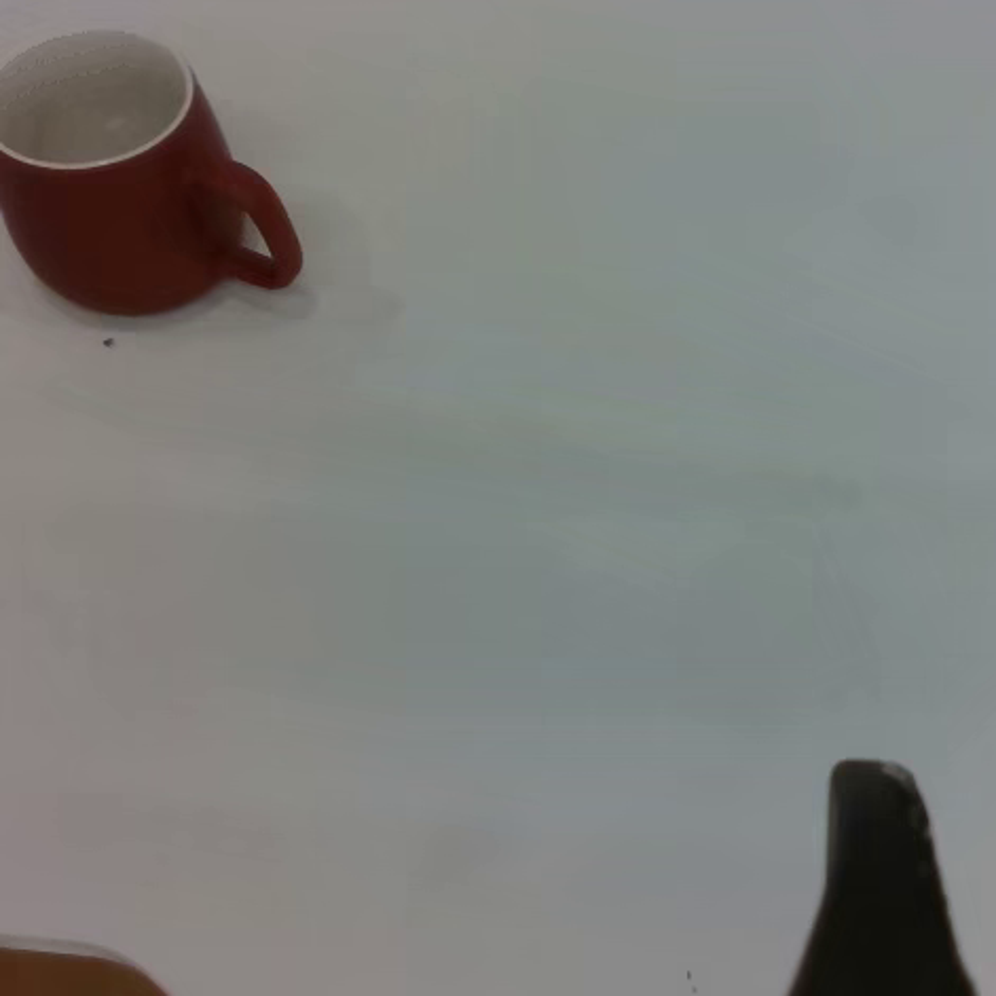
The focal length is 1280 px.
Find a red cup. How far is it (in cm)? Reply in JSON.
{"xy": [123, 193], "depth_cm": 48.1}
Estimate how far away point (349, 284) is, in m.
0.56
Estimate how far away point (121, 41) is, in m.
0.50
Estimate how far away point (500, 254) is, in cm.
57.5
